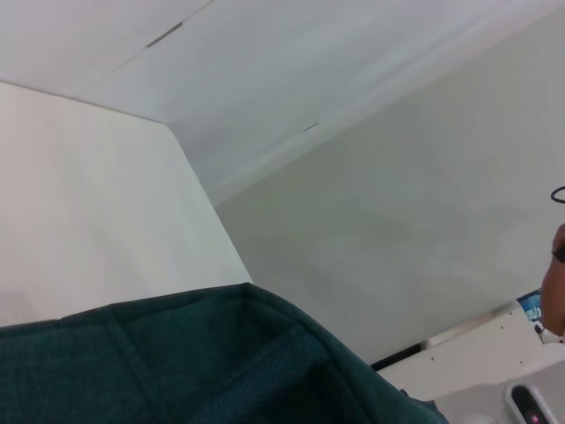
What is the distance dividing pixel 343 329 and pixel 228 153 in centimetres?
82.4

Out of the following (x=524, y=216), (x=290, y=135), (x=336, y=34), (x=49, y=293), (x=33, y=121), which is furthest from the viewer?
(x=524, y=216)

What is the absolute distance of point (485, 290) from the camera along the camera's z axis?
5.333 ft

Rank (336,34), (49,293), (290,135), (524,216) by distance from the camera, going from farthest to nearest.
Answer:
1. (524,216)
2. (290,135)
3. (336,34)
4. (49,293)

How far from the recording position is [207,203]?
78.3 centimetres

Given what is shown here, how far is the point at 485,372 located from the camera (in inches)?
64.48

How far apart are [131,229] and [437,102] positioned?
1.23 m

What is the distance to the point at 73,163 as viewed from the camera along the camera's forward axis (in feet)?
1.73

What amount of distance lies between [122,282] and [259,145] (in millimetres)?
749

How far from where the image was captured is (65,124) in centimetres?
54.6

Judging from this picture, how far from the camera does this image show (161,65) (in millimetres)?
606

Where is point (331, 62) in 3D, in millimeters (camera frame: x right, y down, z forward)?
(90, -255, 899)

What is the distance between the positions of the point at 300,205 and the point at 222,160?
0.57 m

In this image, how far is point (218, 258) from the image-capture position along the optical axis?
2.392 ft

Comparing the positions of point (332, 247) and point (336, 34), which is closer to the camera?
point (336, 34)

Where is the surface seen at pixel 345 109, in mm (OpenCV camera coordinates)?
(168, -259, 1325)

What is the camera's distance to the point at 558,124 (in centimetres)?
151.4

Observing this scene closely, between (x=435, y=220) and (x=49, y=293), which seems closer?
(x=49, y=293)

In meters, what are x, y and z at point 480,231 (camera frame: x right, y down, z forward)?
(0.601, 0.050, 1.599)

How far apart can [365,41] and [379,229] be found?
0.86 metres

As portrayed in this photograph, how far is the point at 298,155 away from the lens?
1619 millimetres

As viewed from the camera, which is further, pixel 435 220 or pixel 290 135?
pixel 435 220

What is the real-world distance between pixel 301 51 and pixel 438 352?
1205mm
